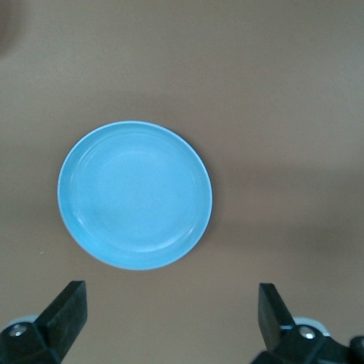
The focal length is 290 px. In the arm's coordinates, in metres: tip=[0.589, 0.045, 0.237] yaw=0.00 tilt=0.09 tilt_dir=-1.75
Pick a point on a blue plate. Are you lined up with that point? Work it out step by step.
Blue plate: pixel (135, 195)
Spot straight below the gripper: (187, 192)
Error right in the image ≈ -0.070 m
Error up in the image ≈ -0.004 m
Image right, in the arm's axes = (cos(yaw), sin(yaw)) = (cos(0.00), sin(0.00)) = (1.000, 0.000)
Image up, in the arm's axes = (-sin(yaw), cos(yaw)) = (0.000, 1.000)
Move = error right · image right + error up · image up = -0.070 · (1.000, 0.000) + (-0.004) · (0.000, 1.000) = (-0.070, -0.004) m
New position = tip + move = (0.589, 0.045) + (-0.070, -0.004) = (0.519, 0.041) m
Length of the move = √((-0.070)² + (-0.004)²) = 0.070 m
Lined up (within 0.02 m)? 0.070 ≥ 0.02, so no
